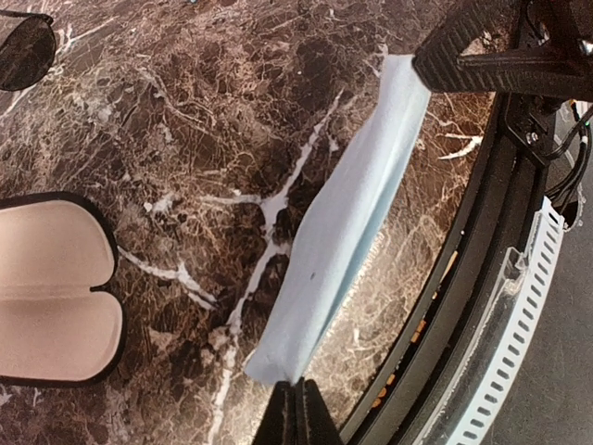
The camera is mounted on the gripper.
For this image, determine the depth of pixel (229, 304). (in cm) Around 17.7 centimetres.
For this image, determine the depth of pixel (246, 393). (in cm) Around 16.9 centimetres.
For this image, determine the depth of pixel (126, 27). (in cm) Around 19.6 centimetres.
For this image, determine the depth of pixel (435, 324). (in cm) Around 19.4 centimetres.
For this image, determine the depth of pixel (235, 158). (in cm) Around 19.2 centimetres.
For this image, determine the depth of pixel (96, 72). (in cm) Around 18.7 centimetres.
